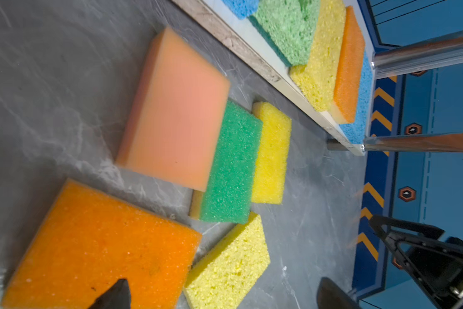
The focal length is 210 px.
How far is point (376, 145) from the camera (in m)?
0.388
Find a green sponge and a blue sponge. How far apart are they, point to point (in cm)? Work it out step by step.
Green sponge: pixel (223, 204), depth ~ 21.5 cm
Blue sponge: pixel (354, 130), depth ~ 31.0 cm
Gap across the image ~ 21.2 cm
Depth gap = 31.0 - 21.5 = 9.5 cm
Distance = sqrt(gap across the image**2 + depth gap**2) = sqrt(21.2**2 + 9.5**2) = 23.2 cm
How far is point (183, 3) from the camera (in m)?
0.132
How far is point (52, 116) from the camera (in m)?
0.133
